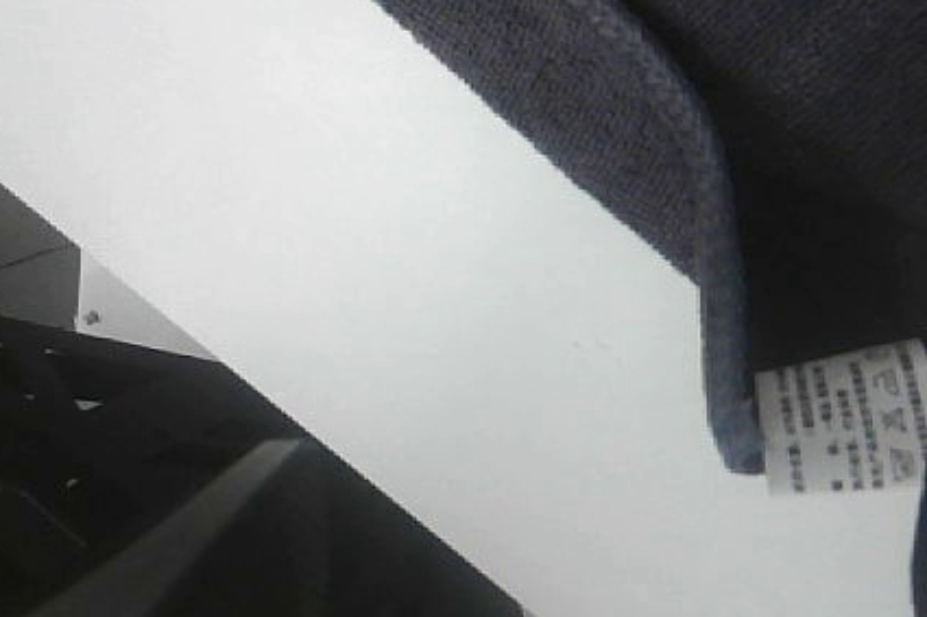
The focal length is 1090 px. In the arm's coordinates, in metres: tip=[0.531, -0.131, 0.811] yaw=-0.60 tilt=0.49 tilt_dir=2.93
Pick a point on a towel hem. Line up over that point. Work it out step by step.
Towel hem: at (587, 57)
Spot straight below the gripper: (771, 273)
Error right in the image: about -0.034 m
Error up in the image: about 0.025 m
Image right, in the arm's axes = (cos(yaw), sin(yaw)) = (cos(-0.60), sin(-0.60)) = (0.825, -0.565)
Image up, in the arm's axes = (-sin(yaw), cos(yaw)) = (0.565, 0.825)
Move = error right * image right + error up * image up = -0.034 * (0.825, -0.565) + 0.025 * (0.565, 0.825) = (-0.014, 0.040) m
Goal = tip + move = (0.531, -0.131) + (-0.014, 0.040) = (0.517, -0.091) m
Length of the move = sqrt((-0.014)^2 + 0.040^2) = 0.042 m
Lined up before moving (within 0.02 m)? 0.042 >= 0.02, so no
